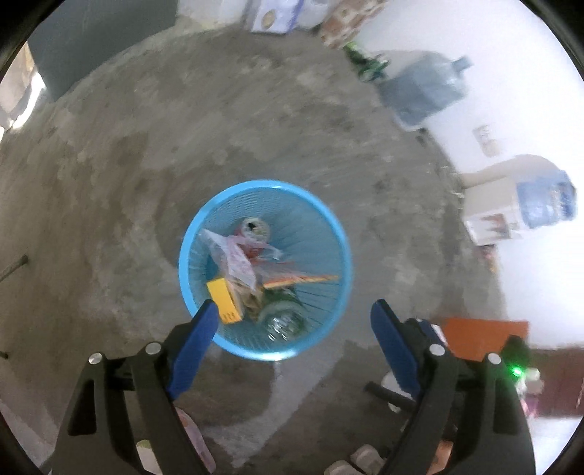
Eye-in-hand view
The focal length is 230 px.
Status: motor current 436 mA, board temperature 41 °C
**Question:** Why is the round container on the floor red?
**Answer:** The round container on the floor is blue, not red.

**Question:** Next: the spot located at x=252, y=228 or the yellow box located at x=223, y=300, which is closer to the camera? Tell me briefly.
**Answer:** Should be the yellow box.

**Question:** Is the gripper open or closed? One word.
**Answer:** Open

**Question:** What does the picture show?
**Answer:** A gripper's dark jaws reach over a grey floor towards a round blue container holding several small items, with large clear bottles and other things in the blurry background.

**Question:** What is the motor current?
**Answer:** The motor current is 436 mA.

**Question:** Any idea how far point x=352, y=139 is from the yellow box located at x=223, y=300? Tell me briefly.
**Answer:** My estimate is 640 millimeters.

